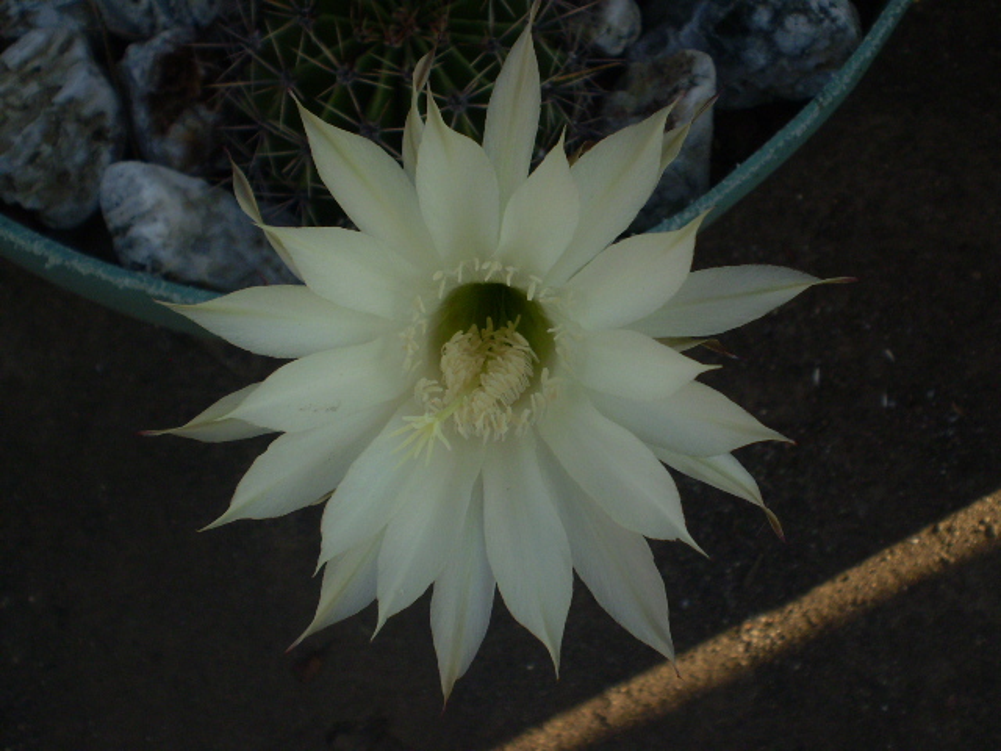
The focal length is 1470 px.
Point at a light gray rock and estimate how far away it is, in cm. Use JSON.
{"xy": [185, 229], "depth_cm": 36.2}
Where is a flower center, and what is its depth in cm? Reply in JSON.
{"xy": [484, 366], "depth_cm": 30.8}
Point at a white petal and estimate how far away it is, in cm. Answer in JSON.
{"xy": [527, 542], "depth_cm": 28.7}
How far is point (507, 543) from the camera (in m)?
0.288
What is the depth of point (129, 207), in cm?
35.9
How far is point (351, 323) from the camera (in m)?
0.283
